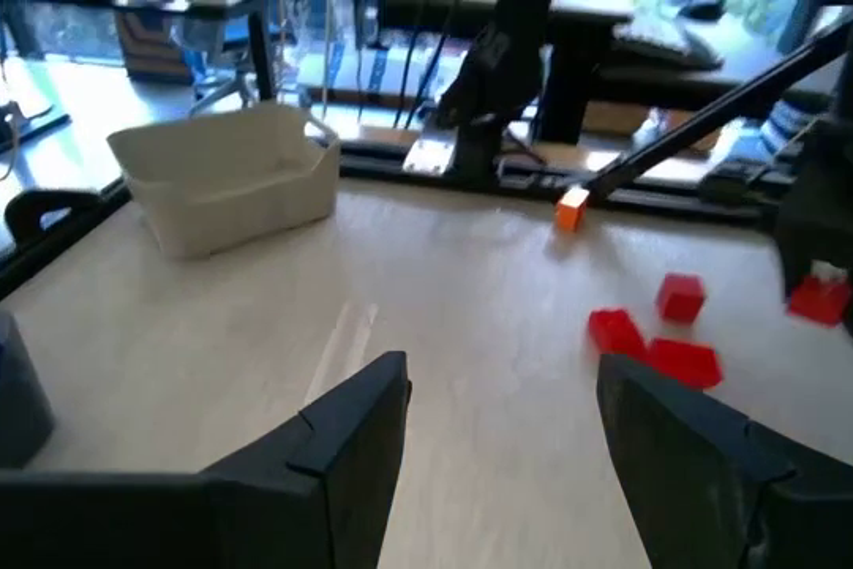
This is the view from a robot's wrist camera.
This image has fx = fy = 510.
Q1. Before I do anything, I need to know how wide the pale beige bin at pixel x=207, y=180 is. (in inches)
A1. 7.2 inches

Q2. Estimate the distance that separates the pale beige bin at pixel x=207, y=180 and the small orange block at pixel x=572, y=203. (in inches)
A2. 15.5 inches

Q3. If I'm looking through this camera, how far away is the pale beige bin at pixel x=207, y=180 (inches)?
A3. 21.7 inches

